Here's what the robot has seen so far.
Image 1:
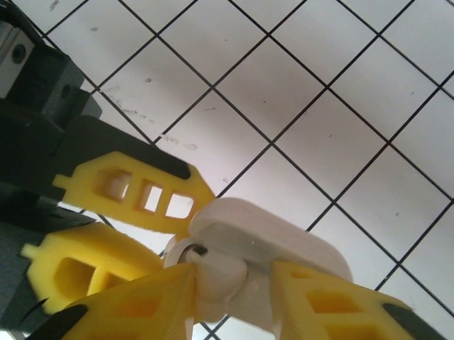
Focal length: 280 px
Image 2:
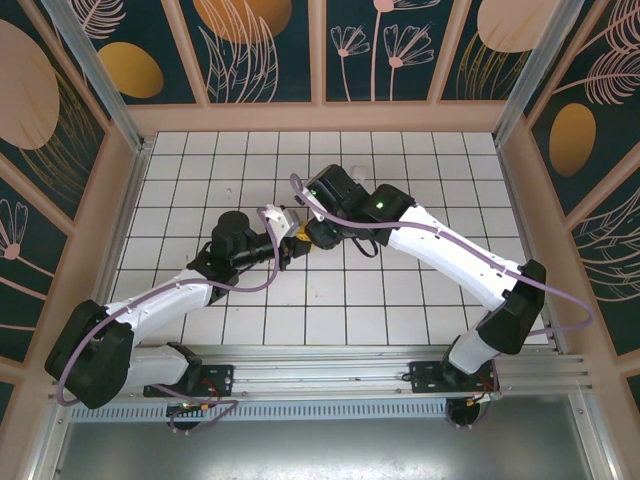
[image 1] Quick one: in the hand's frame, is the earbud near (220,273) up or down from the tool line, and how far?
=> up 0.4 cm
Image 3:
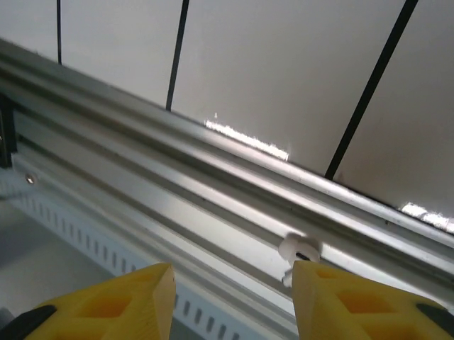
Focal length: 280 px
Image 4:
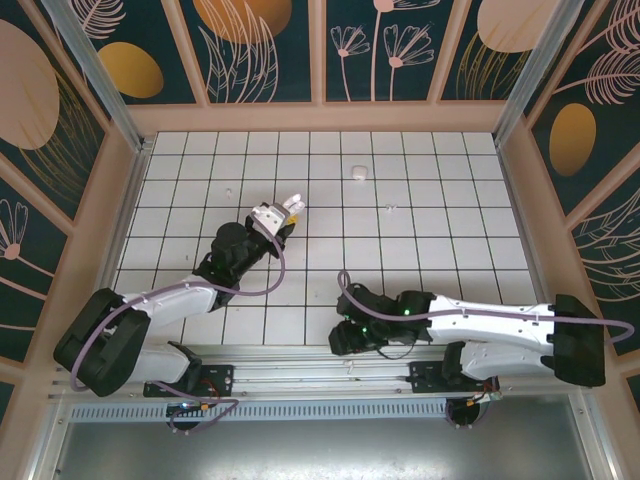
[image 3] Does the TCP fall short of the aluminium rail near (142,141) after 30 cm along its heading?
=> nope
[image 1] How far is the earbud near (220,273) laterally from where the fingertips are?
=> left 0.4 cm
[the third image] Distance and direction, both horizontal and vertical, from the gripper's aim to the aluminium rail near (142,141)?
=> left 6.0 cm and up 0.7 cm
